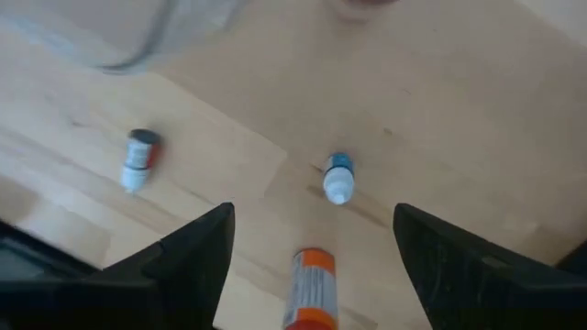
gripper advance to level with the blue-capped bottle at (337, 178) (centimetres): 6.6
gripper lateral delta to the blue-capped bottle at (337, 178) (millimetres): 16 right
